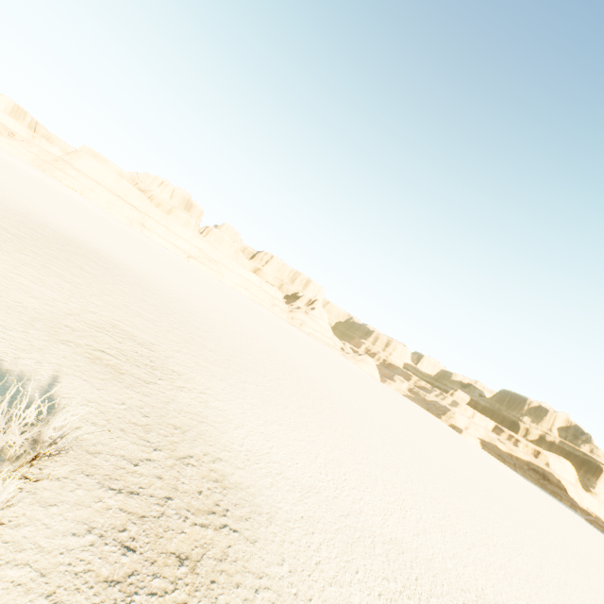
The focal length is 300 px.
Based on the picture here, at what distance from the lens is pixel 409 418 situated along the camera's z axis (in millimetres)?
46812

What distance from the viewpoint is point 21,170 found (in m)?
50.3

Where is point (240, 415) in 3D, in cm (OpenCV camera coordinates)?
(-232, 426, 1131)

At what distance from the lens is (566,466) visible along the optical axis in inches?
3031

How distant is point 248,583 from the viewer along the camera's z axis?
17.0 ft

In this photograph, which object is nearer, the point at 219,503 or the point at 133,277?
the point at 219,503

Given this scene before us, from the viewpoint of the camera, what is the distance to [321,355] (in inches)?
2394

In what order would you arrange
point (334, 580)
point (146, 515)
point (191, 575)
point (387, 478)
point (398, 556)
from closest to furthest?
1. point (191, 575)
2. point (146, 515)
3. point (334, 580)
4. point (398, 556)
5. point (387, 478)

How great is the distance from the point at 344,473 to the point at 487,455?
7358 centimetres

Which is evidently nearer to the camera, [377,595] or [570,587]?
[377,595]

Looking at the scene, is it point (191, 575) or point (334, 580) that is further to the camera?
point (334, 580)

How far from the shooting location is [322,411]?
19.0 metres

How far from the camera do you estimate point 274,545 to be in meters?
6.31

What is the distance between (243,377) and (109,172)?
86.2 metres

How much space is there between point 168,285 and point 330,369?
88.0 feet

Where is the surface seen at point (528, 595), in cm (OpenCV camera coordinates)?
(865, 1122, 1156)

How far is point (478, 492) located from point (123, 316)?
29.0 meters

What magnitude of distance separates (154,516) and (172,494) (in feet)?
2.22

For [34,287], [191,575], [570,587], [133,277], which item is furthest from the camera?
[133,277]

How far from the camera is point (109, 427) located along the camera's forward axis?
669 cm

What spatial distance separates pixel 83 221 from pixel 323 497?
41.9m

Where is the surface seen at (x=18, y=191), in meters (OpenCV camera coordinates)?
(-27.41, -10.72, 29.19)

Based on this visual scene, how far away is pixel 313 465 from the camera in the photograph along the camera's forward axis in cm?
1104
